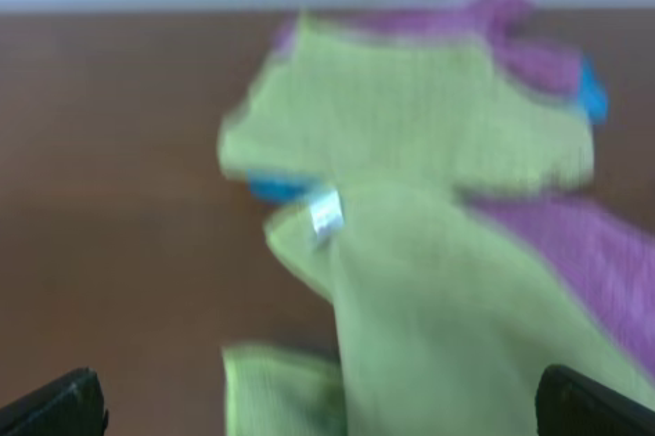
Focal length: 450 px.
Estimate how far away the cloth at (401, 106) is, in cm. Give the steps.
Actual span ≈ 24.1 cm
Edge pixels: (250, 98), (584, 117)
Span in the image = √((584 - 250)² + (117 - 98)²) = 335 px
Depth = focal length × actual span / span in the image = 450 × 24.1 / 335 = 32.4 cm
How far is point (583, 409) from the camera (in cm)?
7.9
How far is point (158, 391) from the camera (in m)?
0.226
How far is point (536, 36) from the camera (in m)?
0.488
